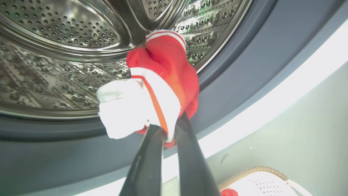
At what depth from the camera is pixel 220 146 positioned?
25.5 centimetres

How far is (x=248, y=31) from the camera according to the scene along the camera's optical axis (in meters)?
0.180

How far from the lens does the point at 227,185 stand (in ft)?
0.978

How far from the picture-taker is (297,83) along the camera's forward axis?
0.573 feet

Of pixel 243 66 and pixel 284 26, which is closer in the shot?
pixel 284 26

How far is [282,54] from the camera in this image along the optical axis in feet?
0.478

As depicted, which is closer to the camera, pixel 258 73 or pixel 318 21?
pixel 318 21

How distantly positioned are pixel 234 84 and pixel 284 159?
43.7cm

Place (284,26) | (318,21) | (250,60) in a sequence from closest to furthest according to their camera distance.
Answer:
(318,21)
(284,26)
(250,60)

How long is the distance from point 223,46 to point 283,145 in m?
0.456

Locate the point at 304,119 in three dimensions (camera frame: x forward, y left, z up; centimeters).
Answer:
(48.2, -49.6, -9.6)

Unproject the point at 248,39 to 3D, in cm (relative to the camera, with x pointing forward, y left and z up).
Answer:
(18.0, -10.4, 7.6)

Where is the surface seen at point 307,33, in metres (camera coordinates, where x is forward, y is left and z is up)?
(0.122, -0.132, 0.059)

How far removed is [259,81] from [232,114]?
5.4 centimetres

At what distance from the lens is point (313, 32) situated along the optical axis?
117 millimetres

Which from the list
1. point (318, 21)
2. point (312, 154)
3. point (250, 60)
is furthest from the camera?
point (312, 154)

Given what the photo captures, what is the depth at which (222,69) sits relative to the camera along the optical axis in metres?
0.208

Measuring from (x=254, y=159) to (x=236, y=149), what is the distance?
61mm

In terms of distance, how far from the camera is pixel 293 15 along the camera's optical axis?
0.130 meters

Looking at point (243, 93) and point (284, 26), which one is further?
point (243, 93)

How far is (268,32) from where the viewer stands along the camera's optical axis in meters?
0.156

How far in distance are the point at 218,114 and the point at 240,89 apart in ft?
0.147
